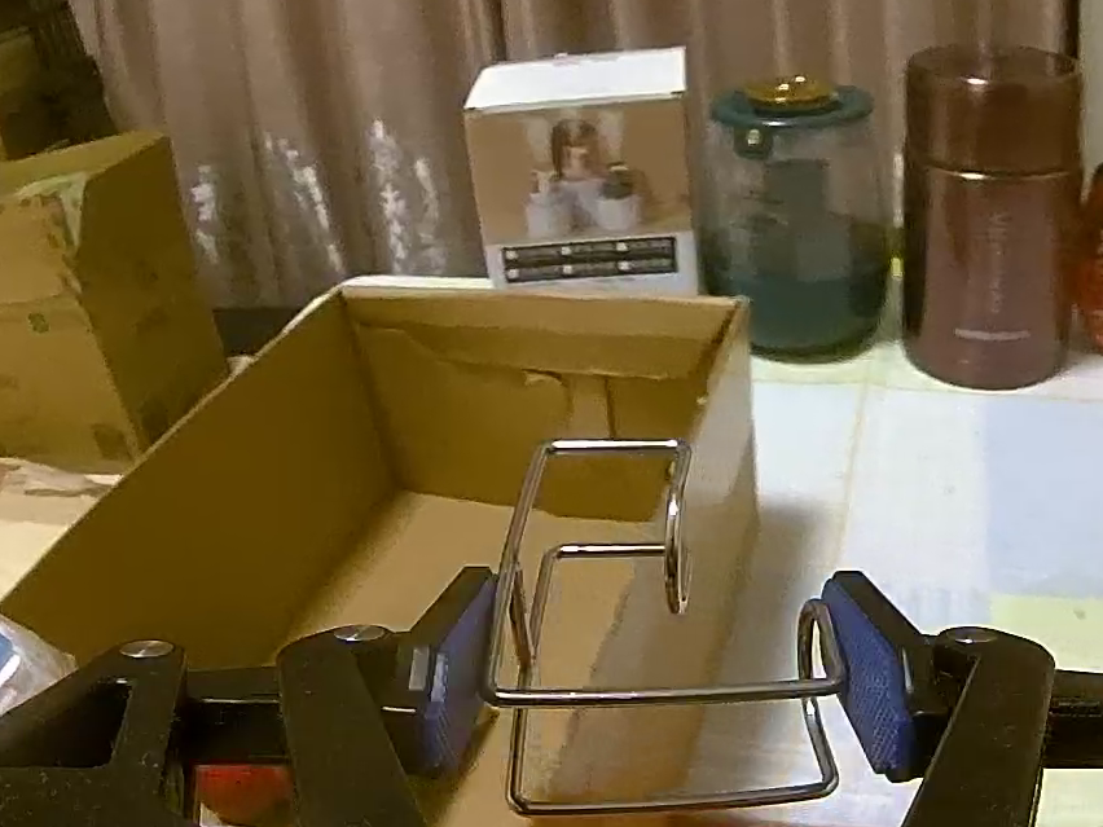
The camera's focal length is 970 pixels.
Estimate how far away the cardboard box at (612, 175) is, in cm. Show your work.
Actual size ≈ 13.1 cm
Opposite edges: (474, 184), (689, 170)
Size in pixels = √((689 - 474)² + (184 - 170)²) = 215 px
Depth = focal length × actual size / size in pixels = 970 × 13.1 / 215 = 59.1 cm
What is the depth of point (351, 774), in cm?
7.0
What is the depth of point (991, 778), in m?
0.068
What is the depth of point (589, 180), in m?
0.573
